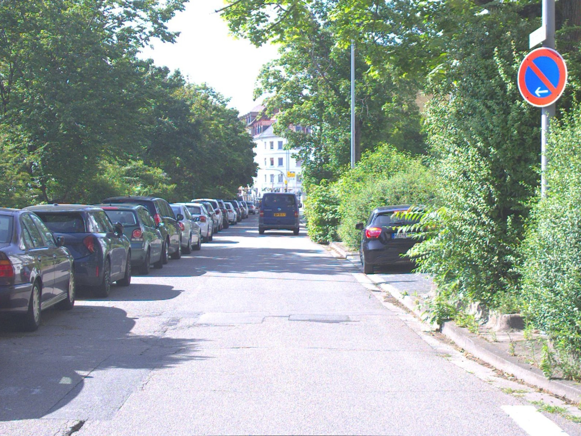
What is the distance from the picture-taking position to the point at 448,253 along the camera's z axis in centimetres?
1583

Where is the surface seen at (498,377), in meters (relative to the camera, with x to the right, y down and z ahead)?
(1.84, 1.40, 11.02)

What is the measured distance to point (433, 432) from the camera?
326 inches

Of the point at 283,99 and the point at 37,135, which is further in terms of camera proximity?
the point at 283,99

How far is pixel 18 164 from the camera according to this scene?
28739 mm

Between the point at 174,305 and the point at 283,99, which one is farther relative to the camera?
the point at 283,99

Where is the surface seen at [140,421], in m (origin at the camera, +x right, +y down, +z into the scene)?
(-1.04, 1.41, 8.68)

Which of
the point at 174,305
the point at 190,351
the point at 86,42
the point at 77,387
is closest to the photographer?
the point at 77,387

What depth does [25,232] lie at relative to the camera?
46.9ft

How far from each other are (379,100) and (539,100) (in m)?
36.5

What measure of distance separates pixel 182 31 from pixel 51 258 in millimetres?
18701

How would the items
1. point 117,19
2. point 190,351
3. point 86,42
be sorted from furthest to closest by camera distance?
1. point 117,19
2. point 86,42
3. point 190,351

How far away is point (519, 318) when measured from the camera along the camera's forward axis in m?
13.3

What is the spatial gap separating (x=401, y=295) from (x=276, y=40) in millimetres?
4735

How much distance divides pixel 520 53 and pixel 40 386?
21.1ft

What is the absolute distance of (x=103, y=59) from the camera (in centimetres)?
2909

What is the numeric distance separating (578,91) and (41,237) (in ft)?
20.9

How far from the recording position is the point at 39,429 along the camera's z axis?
8320 millimetres

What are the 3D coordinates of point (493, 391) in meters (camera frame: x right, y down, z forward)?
(1.65, 1.40, 10.13)

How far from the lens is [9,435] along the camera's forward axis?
8.07m

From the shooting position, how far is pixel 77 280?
1649 cm

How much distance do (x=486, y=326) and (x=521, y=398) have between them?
3541 mm

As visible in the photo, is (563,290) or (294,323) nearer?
(563,290)
